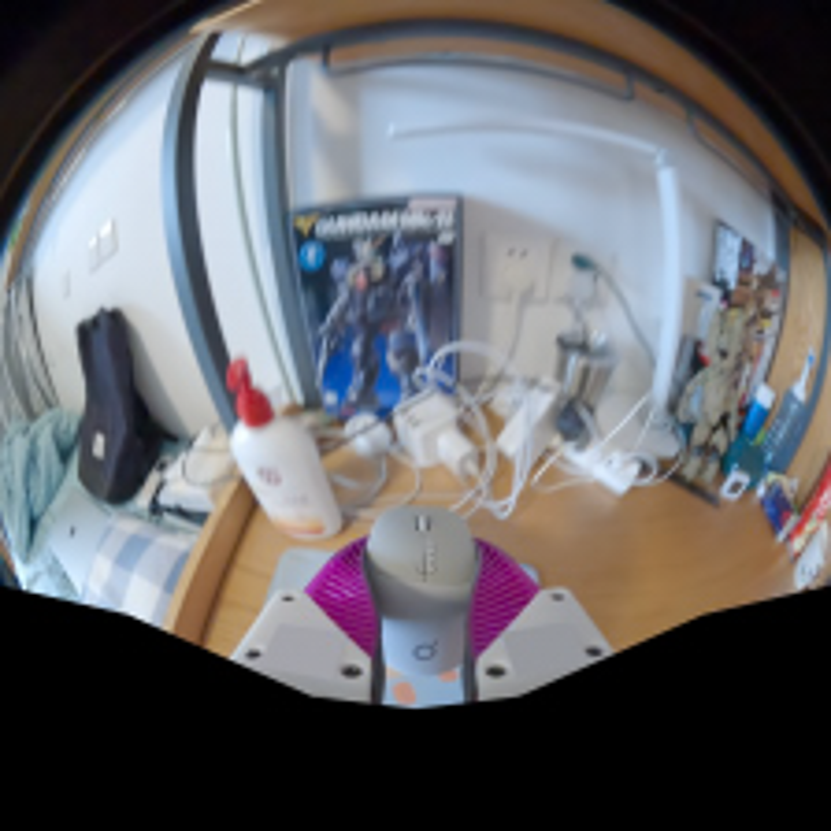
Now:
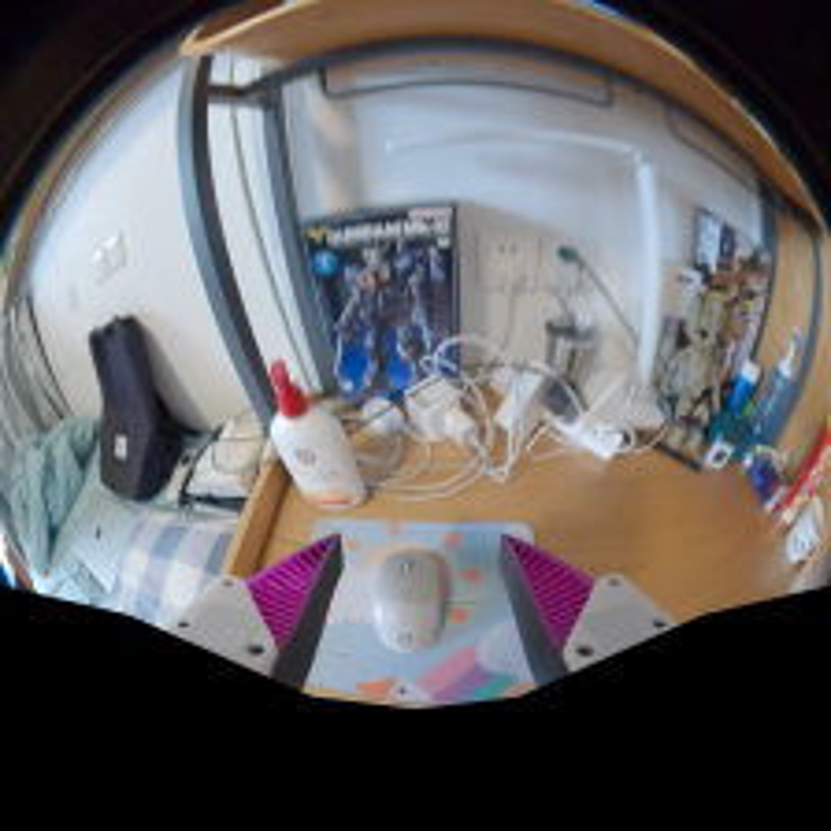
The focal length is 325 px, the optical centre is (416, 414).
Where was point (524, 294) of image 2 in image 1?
[533, 305]
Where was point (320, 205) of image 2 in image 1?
[313, 194]
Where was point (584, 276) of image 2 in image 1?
[600, 287]
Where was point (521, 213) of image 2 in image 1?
[533, 214]
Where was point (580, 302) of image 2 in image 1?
[595, 316]
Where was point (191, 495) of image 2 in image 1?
[161, 504]
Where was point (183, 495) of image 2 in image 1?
[154, 503]
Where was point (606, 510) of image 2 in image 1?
[618, 549]
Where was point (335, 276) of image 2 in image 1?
[322, 272]
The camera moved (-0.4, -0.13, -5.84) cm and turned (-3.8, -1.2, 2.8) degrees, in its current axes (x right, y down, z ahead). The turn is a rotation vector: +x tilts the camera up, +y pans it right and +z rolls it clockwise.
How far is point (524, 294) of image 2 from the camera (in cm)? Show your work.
In image 1: (533, 305)
Lens distortion: too large to triangulate
Depth by eye ~ 44.4 cm
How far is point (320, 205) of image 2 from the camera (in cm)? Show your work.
In image 1: (313, 194)
Lens distortion: too large to triangulate
Depth by eye ~ 38.0 cm
